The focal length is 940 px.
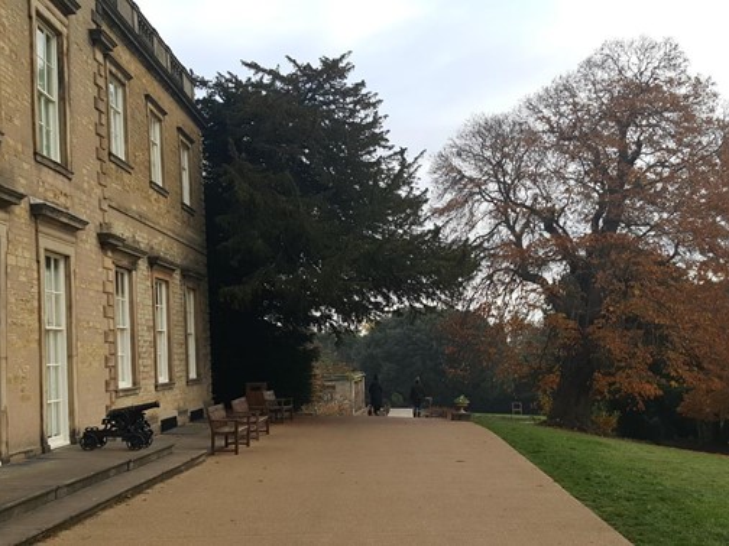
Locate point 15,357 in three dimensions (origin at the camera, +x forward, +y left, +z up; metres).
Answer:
(11.85, 4.36, -1.06)

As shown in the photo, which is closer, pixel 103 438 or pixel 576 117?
pixel 103 438

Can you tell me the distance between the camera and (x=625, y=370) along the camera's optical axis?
25.3m

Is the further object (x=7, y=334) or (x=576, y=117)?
(x=576, y=117)

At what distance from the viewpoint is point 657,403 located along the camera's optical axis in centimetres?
4137

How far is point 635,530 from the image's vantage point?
326 inches

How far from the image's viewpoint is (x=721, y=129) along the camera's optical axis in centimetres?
2699

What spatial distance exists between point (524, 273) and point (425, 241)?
538cm

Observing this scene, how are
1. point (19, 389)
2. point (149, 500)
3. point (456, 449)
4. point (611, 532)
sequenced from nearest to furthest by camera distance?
point (611, 532) < point (149, 500) < point (19, 389) < point (456, 449)

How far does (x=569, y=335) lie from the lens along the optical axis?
25.4m

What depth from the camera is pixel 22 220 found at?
477 inches

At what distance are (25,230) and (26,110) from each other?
64.8 inches

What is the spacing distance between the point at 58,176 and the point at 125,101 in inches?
155

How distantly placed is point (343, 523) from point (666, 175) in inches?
782

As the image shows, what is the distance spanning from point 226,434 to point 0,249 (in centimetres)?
475

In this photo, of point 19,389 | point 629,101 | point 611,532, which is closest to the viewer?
point 611,532

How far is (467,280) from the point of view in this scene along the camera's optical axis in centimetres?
2454

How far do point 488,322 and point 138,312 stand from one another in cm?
1248

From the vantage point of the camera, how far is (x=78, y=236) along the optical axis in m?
14.2

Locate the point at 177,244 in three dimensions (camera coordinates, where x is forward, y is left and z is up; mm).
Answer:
(20155, 3995, 602)

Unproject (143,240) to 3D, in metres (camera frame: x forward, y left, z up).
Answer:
(17.64, 4.11, 0.61)

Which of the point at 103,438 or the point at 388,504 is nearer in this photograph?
the point at 388,504

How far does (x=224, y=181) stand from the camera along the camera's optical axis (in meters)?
21.2
